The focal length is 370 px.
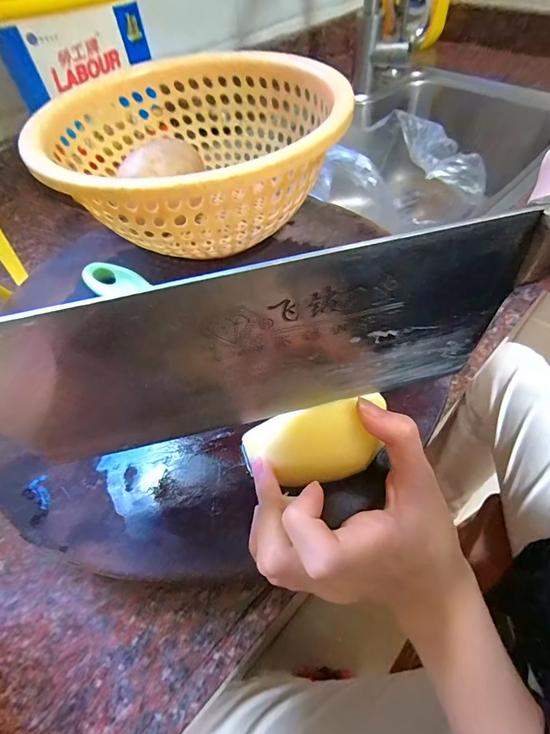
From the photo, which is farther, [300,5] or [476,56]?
[476,56]

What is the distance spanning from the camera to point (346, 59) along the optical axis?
755 millimetres

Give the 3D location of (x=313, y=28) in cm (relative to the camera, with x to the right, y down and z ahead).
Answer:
(7.4, -64.7, 70.7)

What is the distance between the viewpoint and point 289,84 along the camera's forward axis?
332mm

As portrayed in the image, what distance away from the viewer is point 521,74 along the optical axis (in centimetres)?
72.6

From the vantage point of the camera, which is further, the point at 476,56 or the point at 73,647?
the point at 476,56

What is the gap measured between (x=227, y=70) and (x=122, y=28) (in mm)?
117

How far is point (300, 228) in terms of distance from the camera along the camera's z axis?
34.0 centimetres

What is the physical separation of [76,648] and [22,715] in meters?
0.033

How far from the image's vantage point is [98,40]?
0.360m

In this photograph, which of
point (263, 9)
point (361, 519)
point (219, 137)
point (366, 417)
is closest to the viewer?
point (361, 519)

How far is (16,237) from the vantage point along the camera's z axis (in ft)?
1.198

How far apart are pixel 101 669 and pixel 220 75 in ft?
1.542

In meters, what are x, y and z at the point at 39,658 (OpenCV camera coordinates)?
(-0.128, 0.158, 0.201)

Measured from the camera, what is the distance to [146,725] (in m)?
0.181

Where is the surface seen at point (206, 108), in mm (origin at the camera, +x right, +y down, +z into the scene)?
(-69, -260, 372)

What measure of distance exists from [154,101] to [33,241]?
0.182 metres

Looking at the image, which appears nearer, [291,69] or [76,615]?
[76,615]

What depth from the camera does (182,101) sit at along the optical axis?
1.202 feet

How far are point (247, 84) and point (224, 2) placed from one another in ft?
1.153

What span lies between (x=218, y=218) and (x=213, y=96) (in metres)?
0.209

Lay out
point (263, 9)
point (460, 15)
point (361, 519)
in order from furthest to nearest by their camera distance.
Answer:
point (460, 15) → point (263, 9) → point (361, 519)

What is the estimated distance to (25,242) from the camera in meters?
0.368
